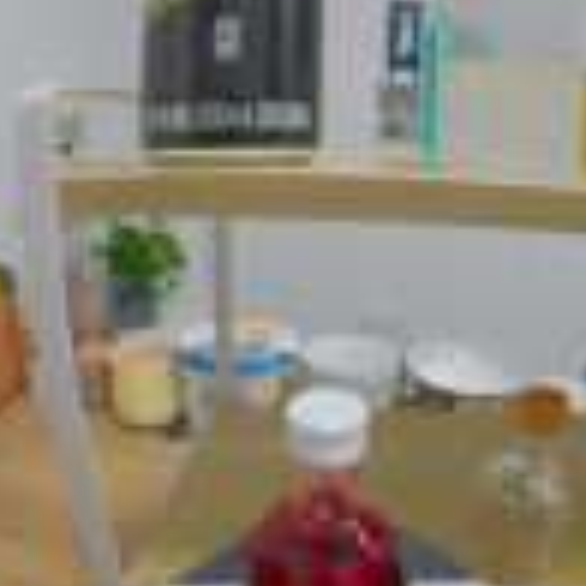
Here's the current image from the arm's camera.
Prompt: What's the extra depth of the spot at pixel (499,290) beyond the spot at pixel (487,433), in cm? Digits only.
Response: 164

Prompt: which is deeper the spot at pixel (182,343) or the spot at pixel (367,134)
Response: spot at pixel (367,134)

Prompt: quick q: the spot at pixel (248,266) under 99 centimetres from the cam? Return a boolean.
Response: False

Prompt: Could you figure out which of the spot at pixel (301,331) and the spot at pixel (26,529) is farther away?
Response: spot at pixel (301,331)

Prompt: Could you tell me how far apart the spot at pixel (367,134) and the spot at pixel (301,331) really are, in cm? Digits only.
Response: 82

